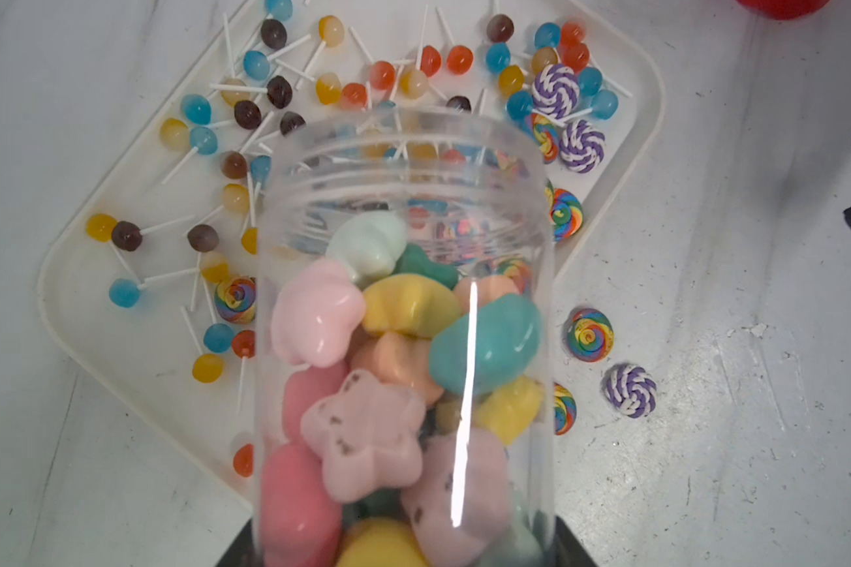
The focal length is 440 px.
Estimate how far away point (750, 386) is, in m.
0.24
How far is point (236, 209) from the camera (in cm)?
23.6
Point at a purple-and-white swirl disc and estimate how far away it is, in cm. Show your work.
Pixel: (557, 91)
Edge pixels: (532, 95), (579, 87)
Size in the image = √((579 − 532)² + (95 − 87)²) = 48 px
Physical size ≈ 2.6 cm
Distance from the camera = focal length × physical size ÷ size in the image = 440 × 2.6 ÷ 48 = 23.8 cm
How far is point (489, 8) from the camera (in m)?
0.25
